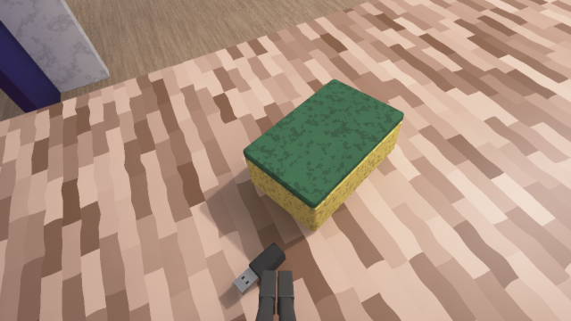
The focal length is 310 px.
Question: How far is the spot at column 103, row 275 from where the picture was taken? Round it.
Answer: It's roughly 19 centimeters from the lens.

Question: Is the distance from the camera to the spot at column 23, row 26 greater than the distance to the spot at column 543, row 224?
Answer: Yes

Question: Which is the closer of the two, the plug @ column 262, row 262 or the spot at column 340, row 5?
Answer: Should be the plug @ column 262, row 262.

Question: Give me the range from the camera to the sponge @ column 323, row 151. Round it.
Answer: 19 centimeters or so.

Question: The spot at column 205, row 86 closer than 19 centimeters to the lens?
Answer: No

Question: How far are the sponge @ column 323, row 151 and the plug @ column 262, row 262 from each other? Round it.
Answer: 7 centimeters or so.

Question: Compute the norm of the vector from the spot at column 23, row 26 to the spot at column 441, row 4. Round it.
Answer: I get 150 centimeters.

